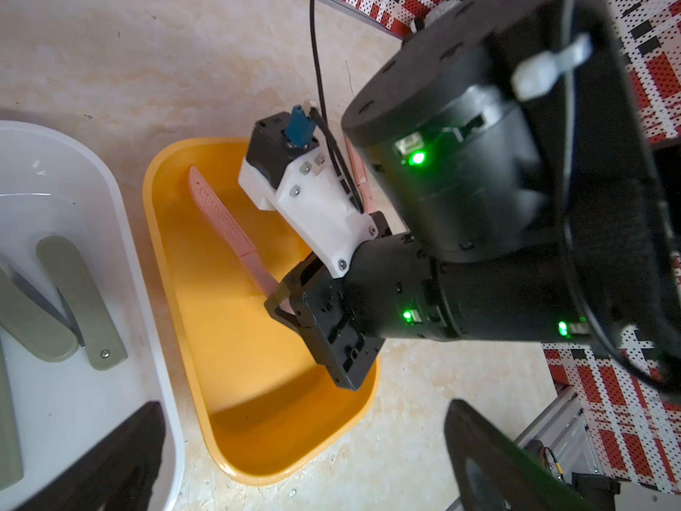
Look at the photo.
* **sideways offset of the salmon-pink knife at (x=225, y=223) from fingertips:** left: 0.065 metres
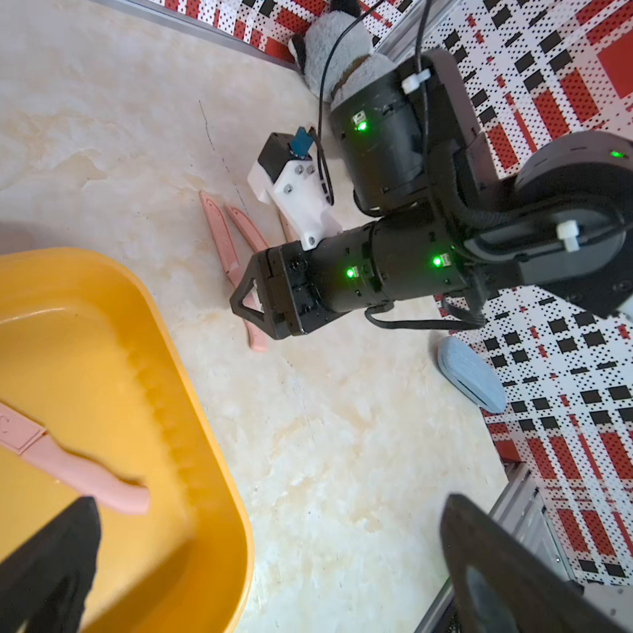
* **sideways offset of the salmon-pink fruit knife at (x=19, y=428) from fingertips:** left: 0.160 metres
